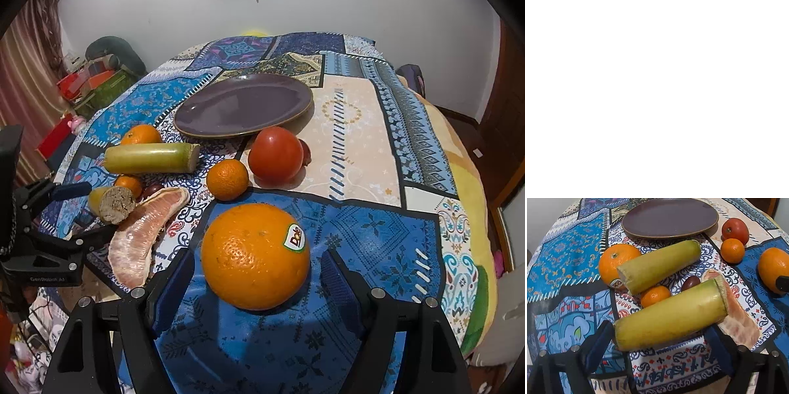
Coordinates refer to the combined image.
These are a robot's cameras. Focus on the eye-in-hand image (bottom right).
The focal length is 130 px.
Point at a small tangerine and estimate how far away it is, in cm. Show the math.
Position in the image: (656, 296)
Opposite edges: (640, 301), (668, 289)
Size in the image = √((668 - 640)² + (301 - 289)²) = 30 px
Physical size ≈ 3.2 cm
Depth = focal length · physical size / size in the image = 130 · 3.2 / 30 = 13.9 cm
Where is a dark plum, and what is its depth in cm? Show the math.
Position in the image: (691, 281)
Opposite edges: (681, 286), (699, 277)
Size in the image = √((699 - 681)² + (286 - 277)²) = 20 px
Physical size ≈ 2.3 cm
Depth = focal length · physical size / size in the image = 130 · 2.3 / 20 = 14.9 cm
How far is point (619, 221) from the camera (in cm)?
26.6
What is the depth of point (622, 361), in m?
0.115
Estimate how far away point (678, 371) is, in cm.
10.1
